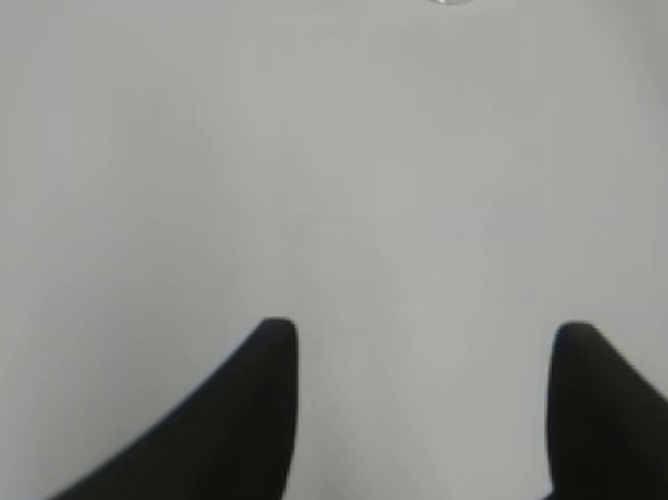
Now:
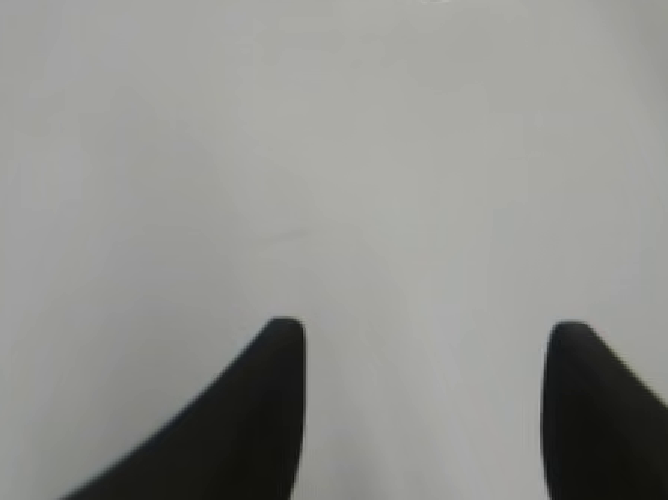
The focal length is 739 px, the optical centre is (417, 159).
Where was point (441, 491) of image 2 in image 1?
[440, 461]
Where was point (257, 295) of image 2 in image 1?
[276, 274]
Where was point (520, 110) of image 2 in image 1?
[530, 115]
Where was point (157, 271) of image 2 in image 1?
[184, 246]
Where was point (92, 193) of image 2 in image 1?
[125, 170]
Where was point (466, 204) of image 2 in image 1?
[475, 200]
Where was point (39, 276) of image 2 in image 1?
[74, 244]
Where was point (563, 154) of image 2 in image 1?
[568, 158]
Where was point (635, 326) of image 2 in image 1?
[627, 321]
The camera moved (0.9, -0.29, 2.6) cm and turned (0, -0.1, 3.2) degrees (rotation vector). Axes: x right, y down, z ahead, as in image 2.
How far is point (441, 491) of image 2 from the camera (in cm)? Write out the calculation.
In image 1: (440, 461)
Lens distortion: small
Corrected for the turn = (440, 461) rotated by (0, 0.1, -3.2) degrees = (458, 459)
Parallax in y = 459 - 491 = -32 px
Pixels from centre = 459 - 159 = 300 px
Depth = (focal length · move down - pixels from centre · move ahead) / parallax = (739 · (-0.29) - 300 · 2.6) / (-32) = (-214.31 - 780) / (-32) = -994.31 / (-32) = 31.1 cm
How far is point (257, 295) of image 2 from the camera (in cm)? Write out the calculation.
In image 1: (276, 274)
Lens distortion: small
Corrected for the turn = (276, 274) rotated by (0, 0.1, -3.2) degrees = (284, 282)
Parallax in x = 284 - 257 = 27 px
Pixels from centre = 284 - 417 = -133 px
Depth = (focal length · move right - pixels from centre · move ahead) / parallax = (739 · 0.9 - (-133) · 2.6) / 27 = (665.1 - (-345.8)) / 27 = 1010.9 / 27 = 37.4 cm
